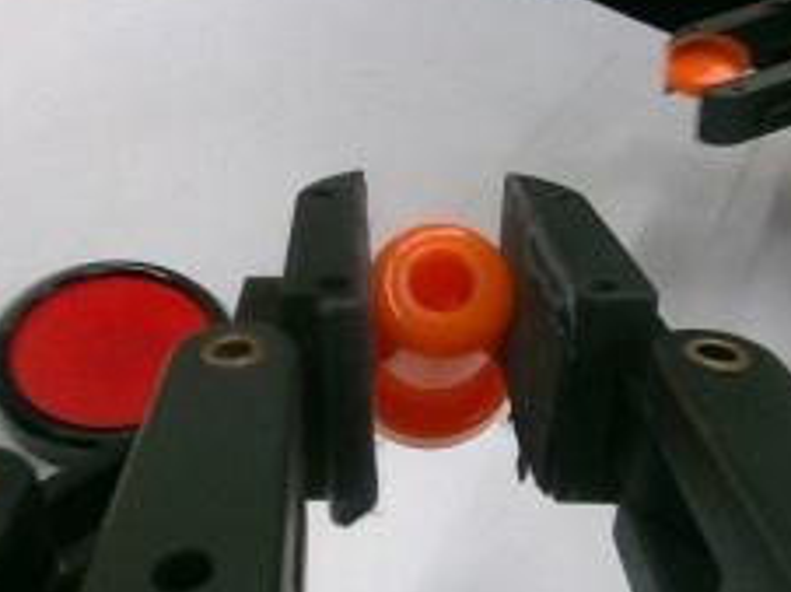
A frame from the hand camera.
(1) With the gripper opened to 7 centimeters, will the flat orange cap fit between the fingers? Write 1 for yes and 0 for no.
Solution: 1
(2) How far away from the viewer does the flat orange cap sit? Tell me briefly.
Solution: The camera is 26.4 centimeters from the flat orange cap.
